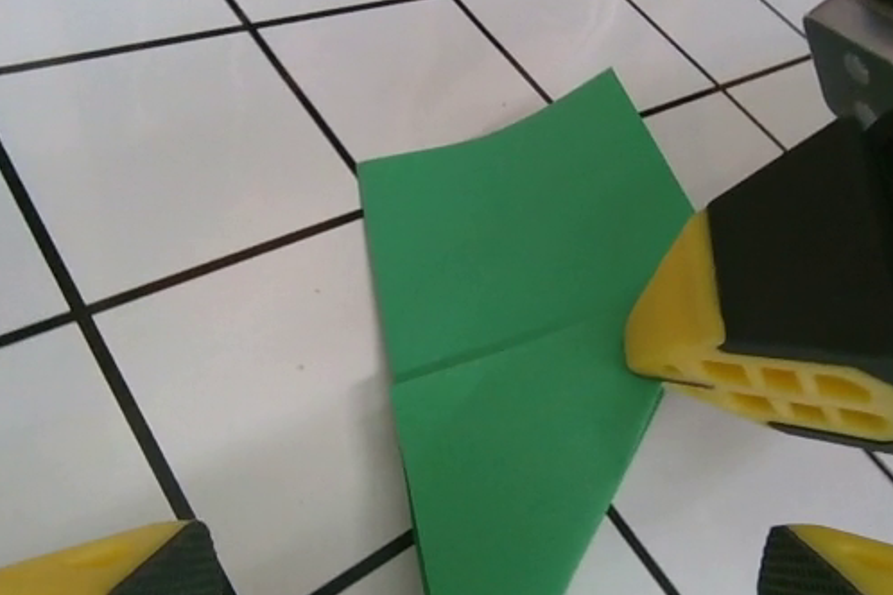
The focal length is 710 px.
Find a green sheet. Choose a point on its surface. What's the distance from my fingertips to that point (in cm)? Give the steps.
Where the fingertips would meet: pixel (489, 558), depth ≈ 9.4 cm
Green sheet: pixel (515, 241), depth ≈ 24.7 cm
Forward = object depth - fingertip depth = 24.7 - 9.4 = 15.3 cm
Right of the fingertips ≈ 1.1 cm
Down from the fingertips ≈ -5.5 cm
Total distance = sqrt(forward^2 + right^2 + down^2) = sqrt(15.3^2 + 1.1^2 + (-5.5)^2) = 16.3 cm
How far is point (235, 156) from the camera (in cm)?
24.1
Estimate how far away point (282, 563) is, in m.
0.174
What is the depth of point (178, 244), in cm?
21.5
